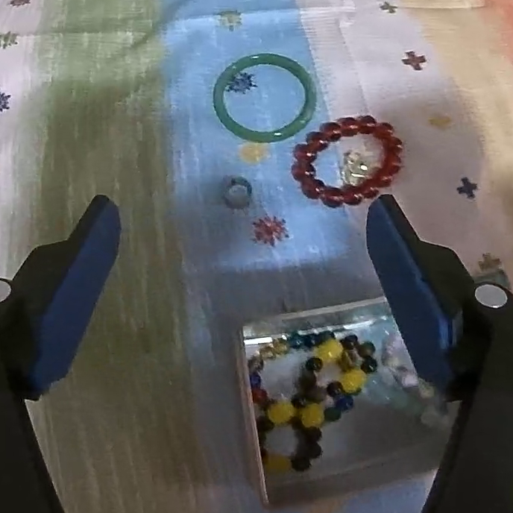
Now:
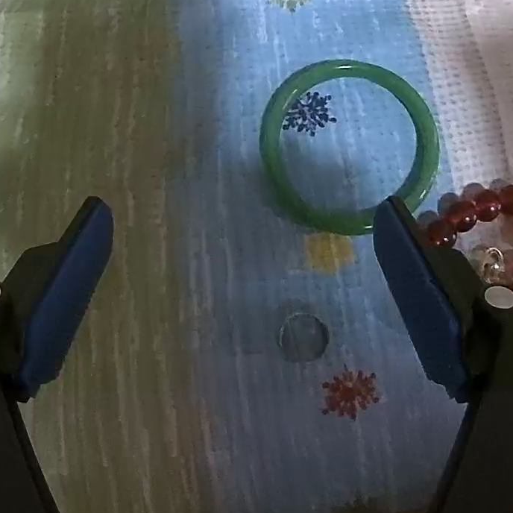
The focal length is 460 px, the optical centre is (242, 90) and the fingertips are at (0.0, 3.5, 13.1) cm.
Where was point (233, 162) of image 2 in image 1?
[197, 108]
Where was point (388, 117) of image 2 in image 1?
[287, 83]
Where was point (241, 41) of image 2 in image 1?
[202, 47]
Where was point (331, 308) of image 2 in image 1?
[255, 182]
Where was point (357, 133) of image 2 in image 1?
[269, 91]
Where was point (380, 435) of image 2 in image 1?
[293, 262]
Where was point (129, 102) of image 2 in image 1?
[139, 80]
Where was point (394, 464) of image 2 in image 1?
[306, 284]
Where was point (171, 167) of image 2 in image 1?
[162, 111]
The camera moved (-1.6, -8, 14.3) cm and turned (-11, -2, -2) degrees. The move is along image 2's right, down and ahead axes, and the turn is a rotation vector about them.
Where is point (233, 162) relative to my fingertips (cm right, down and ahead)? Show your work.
In image 1: (197, 108)
Lens distortion: small
Corrected for the turn = (197, 108) rotated by (11, 2, 2) degrees = (214, 18)
Shift in y = 18 - 162 = -144 px
Pixels from centre = 18 - 90 = -72 px
Depth = (focal length · move down - pixels from centre · move ahead) / shift = (460 · (-8) - (-72) · 14.3) / (-144) = (-3680 - (-1029.6)) / (-144) = -2650.4 / (-144) = 18.4 cm
Right of the camera = (x - centre x) · depth / focal length = (233 - 242) · 18.4 / 460 = -0.4 cm
Down from the camera = (y - centre y) · depth / focal length = (162 - 90) · 18.4 / 460 = 2.9 cm
Offset = (right, down, depth) - fingertips = (-0.4, 2.9, 18.4) - (0.0, 3.5, 13.1) = (-0.4, -0.6, 5.3) cm
Between the fingers? no
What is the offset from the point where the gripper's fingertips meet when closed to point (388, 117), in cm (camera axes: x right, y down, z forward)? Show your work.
In image 1: (287, 83)
Lens distortion: small
Corrected for the turn = (287, 83) rotated by (11, 2, 2) degrees = (306, -5)
Shift in y = -5 - 117 = -122 px
Pixels from centre = -5 - 90 = -95 px
Depth = (focal length · move down - pixels from centre · move ahead) / shift = (460 · (-8) - (-95) · 14.3) / (-122) = (-3680 - (-1358.5)) / (-122) = -2321.5 / (-122) = 19.0 cm
Right of the camera ≈ 6.3 cm
Down from the camera ≈ 1.2 cm
Offset = (right, down, depth) - fingertips = (6.3, 1.2, 19.0) - (0.0, 3.5, 13.1) = (6.3, -2.3, 5.9) cm
Between the fingers? no
